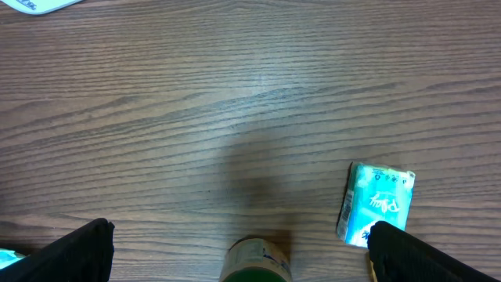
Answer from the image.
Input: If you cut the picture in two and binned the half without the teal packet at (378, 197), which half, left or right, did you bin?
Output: Left
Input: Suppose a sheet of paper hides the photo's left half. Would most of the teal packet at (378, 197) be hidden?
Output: No
